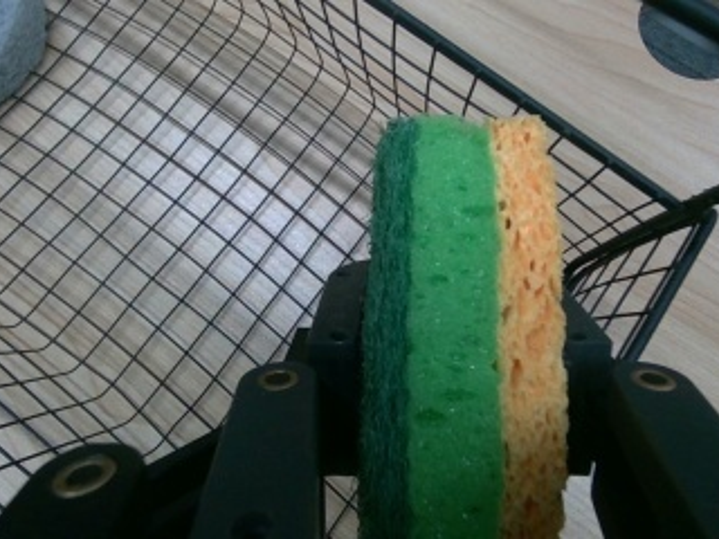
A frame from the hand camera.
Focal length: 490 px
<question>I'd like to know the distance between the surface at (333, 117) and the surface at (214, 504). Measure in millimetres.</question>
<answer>166 millimetres</answer>
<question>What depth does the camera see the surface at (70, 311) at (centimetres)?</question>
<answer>18 centimetres</answer>
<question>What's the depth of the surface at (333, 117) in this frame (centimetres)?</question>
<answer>19 centimetres</answer>
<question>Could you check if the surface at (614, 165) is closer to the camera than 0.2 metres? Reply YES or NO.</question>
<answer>YES</answer>
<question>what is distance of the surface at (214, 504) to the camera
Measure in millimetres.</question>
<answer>51 millimetres</answer>
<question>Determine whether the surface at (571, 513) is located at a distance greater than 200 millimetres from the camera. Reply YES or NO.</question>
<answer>NO</answer>
